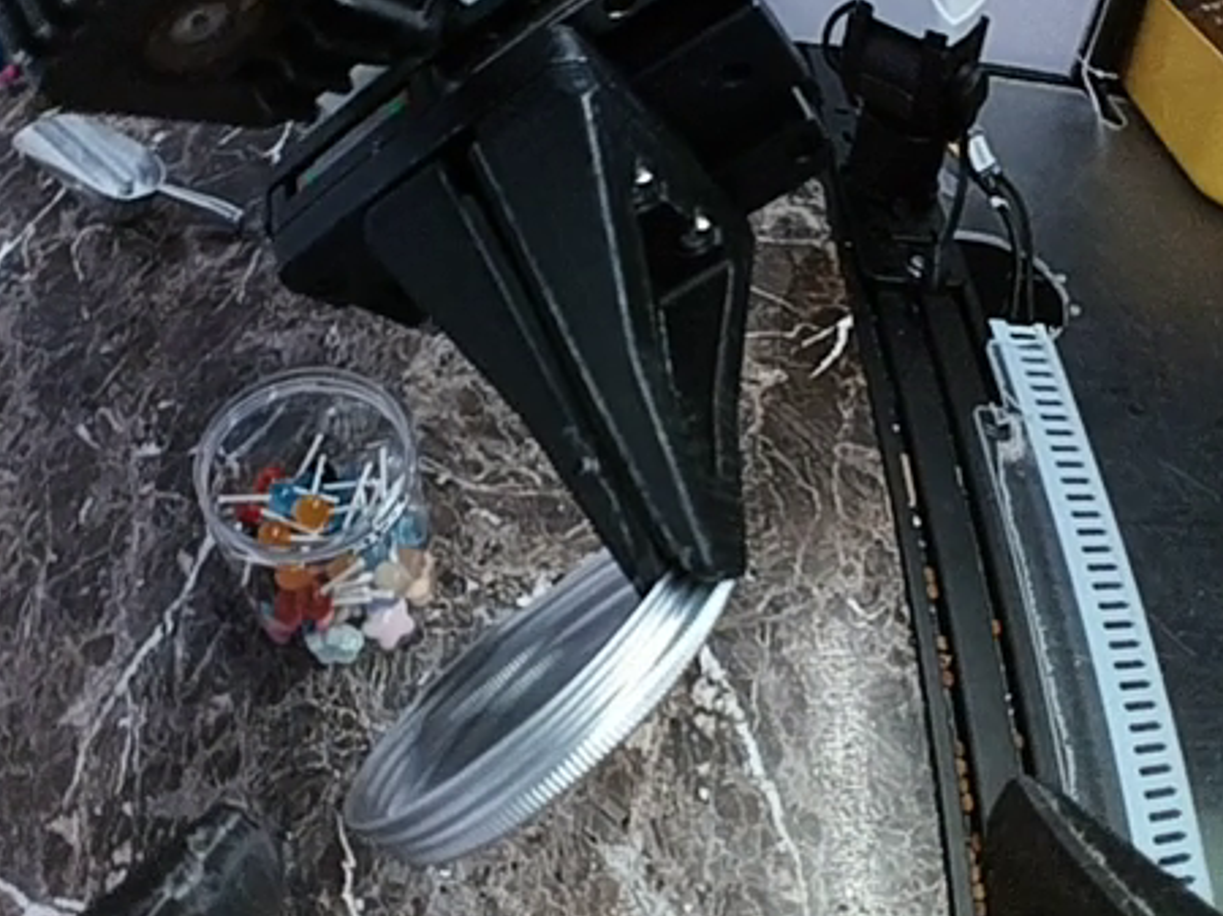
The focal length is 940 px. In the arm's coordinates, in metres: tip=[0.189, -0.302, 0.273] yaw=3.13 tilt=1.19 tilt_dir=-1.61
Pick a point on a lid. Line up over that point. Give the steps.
Lid: pixel (544, 697)
Where the gripper would land: below the picture
Error right in the picture ~ -0.011 m
Error up in the picture ~ 0.032 m
Picture right, in the arm's axes = (cos(yaw), sin(yaw)) = (cos(3.13), sin(3.13)) = (-1.000, 0.012)
Picture up, in the arm's axes = (-sin(yaw), cos(yaw)) = (-0.012, -1.000)
Move = error right * picture right + error up * picture up = -0.011 * (-1.000, 0.012) + 0.032 * (-0.012, -1.000) = (0.011, -0.032) m
Goal = tip + move = (0.189, -0.302) + (0.011, -0.032) = (0.200, -0.334) m
Length of the move = sqrt(0.011**2 + (-0.032)**2) = 0.034 m
Lined up before moving (within 0.02 m)? 0.034 >= 0.02, so no
